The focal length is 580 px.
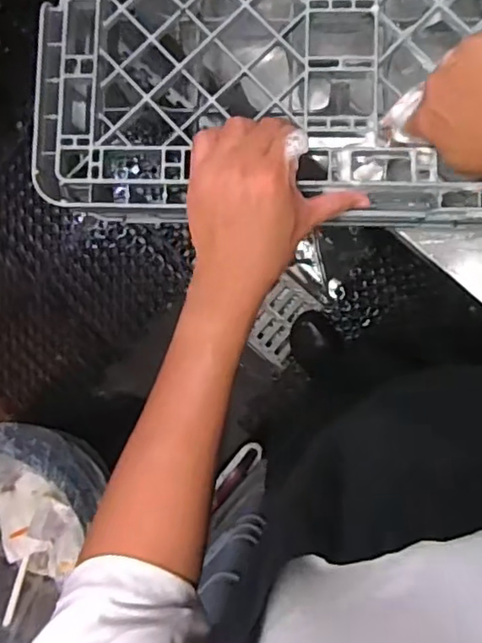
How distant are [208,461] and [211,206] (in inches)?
7.25

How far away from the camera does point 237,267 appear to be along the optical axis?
431 mm

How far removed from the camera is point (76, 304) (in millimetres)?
1553

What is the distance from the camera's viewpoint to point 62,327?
1575 millimetres

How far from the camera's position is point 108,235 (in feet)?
4.92

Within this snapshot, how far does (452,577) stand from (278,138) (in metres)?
0.30

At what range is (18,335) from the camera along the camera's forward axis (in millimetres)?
1596

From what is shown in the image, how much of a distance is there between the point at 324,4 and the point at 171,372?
0.32 m

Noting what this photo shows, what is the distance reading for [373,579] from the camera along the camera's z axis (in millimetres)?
296

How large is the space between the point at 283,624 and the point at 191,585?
152 mm

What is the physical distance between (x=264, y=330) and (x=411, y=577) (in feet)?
4.01

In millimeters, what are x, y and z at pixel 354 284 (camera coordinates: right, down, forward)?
(286, -99, 1418)

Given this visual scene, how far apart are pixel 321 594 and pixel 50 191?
0.37m

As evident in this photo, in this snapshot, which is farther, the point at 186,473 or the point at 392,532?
the point at 186,473

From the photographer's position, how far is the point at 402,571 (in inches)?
11.53

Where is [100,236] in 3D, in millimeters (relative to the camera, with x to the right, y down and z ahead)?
(-353, -228, 1505)

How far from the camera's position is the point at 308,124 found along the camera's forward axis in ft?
1.46

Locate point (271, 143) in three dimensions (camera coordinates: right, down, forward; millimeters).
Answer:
(24, -136, 420)

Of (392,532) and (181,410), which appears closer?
(392,532)

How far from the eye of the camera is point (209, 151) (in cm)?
42.7
